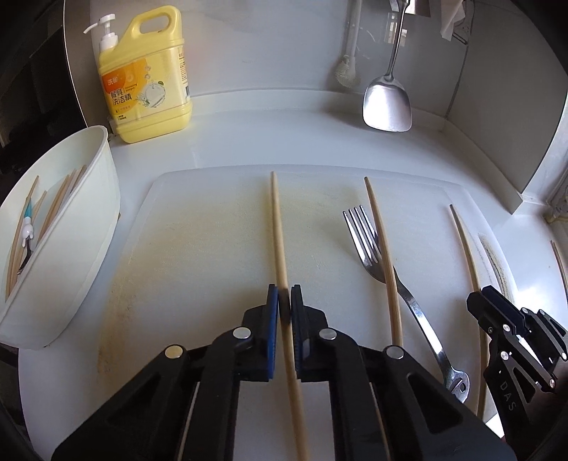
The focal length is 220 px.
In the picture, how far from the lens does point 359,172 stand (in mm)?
212

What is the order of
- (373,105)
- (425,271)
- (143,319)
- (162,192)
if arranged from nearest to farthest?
1. (143,319)
2. (425,271)
3. (162,192)
4. (373,105)

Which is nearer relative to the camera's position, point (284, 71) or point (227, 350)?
point (227, 350)

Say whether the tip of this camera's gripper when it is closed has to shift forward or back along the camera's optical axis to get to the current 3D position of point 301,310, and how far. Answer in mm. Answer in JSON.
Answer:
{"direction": "back", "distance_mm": 37}

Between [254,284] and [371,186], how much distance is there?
146 millimetres

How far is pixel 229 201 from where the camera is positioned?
179mm

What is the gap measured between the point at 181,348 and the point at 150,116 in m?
0.332

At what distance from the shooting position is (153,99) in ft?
0.747

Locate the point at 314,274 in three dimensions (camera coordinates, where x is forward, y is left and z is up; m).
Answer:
(0.141, -0.020, -0.025)

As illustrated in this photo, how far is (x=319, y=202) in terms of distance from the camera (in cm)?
18.1

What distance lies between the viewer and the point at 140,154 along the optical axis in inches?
9.96

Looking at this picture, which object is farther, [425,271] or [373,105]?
[373,105]

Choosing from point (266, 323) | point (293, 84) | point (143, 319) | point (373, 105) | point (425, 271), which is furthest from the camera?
point (293, 84)

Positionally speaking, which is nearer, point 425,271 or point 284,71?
point 425,271

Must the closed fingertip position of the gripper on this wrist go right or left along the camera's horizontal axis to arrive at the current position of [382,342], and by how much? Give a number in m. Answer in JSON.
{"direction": "right", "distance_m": 0.060}

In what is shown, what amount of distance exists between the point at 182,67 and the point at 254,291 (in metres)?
0.318

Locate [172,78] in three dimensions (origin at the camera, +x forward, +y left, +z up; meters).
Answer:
(0.215, 0.157, 0.224)

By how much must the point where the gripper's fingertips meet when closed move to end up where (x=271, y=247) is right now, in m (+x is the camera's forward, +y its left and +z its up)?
(0.022, 0.009, 0.027)

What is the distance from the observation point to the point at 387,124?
294 mm

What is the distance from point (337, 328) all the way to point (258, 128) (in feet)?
0.905

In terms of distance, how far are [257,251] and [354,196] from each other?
101 mm

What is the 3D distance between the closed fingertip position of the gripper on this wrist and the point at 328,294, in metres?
0.028

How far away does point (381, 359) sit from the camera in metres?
0.064

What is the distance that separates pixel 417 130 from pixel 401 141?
0.108m

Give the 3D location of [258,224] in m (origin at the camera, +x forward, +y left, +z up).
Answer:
(0.165, 0.020, 0.010)

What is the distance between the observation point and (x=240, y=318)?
4.78 inches

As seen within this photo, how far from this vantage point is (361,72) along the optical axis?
0.289m
